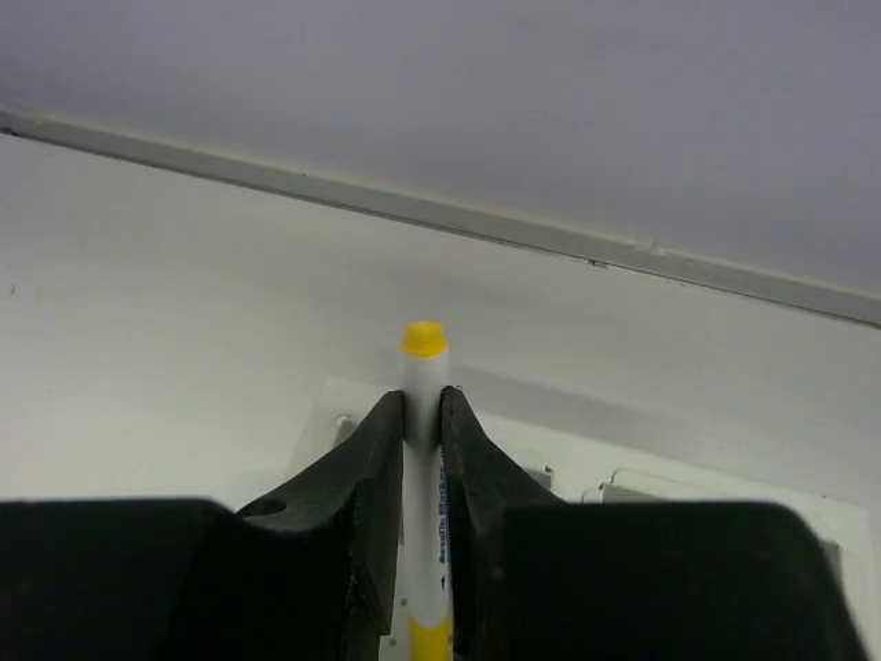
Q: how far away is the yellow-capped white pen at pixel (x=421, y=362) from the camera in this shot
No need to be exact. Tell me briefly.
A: Somewhere near 5 inches.
